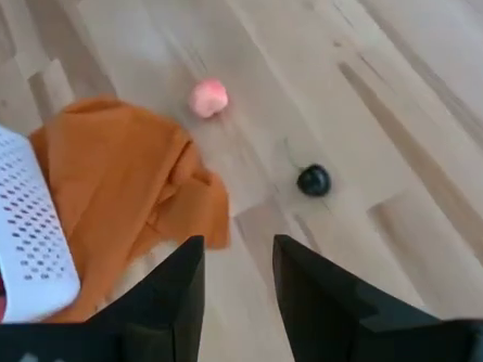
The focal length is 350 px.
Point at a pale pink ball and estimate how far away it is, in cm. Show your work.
Position in the image: (208, 101)
Edge pixels: (191, 107), (225, 88)
Span in the image = √((225 - 191)² + (107 - 88)²) = 39 px
Actual span ≈ 3.1 cm
Distance from the camera = focal length · actual span / span in the image = 350 · 3.1 / 39 = 27.8 cm
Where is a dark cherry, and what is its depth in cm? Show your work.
Position in the image: (315, 178)
Edge pixels: (303, 170), (326, 193)
Span in the image = √((326 - 303)² + (193 - 170)²) = 33 px
Actual span ≈ 2.4 cm
Distance from the camera = focal length · actual span / span in the image = 350 · 2.4 / 33 = 25.5 cm
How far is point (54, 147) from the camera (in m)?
0.319
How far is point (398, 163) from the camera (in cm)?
25.9
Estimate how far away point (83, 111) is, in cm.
30.2
